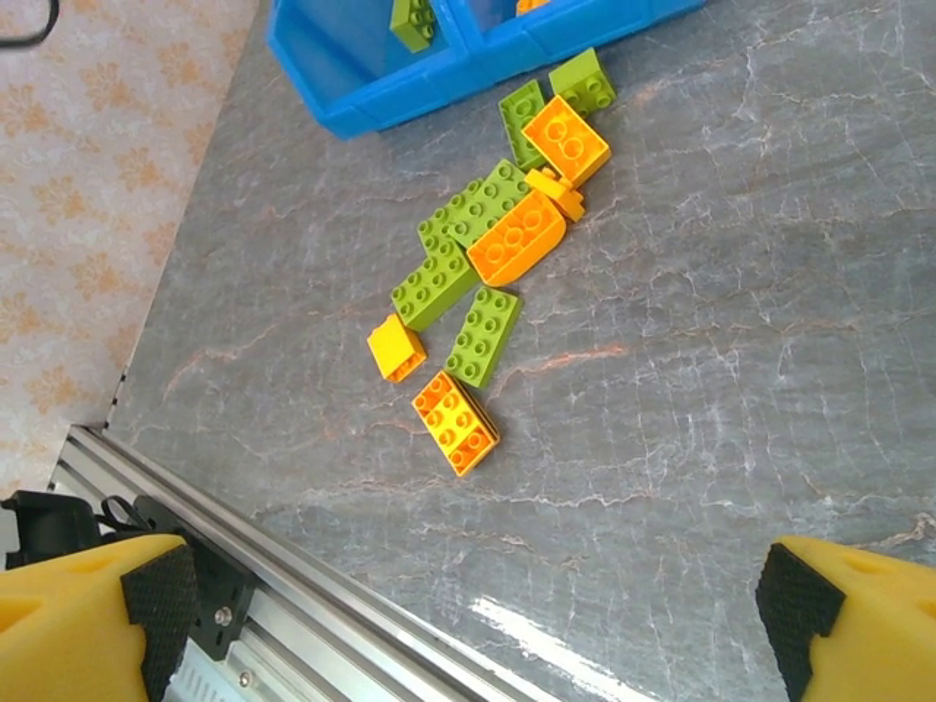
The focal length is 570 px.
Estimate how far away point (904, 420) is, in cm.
24.9
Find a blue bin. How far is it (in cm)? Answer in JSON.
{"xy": [353, 62], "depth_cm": 49.1}
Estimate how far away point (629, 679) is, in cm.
28.4
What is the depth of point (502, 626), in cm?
32.8
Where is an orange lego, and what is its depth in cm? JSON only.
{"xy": [571, 145], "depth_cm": 35.4}
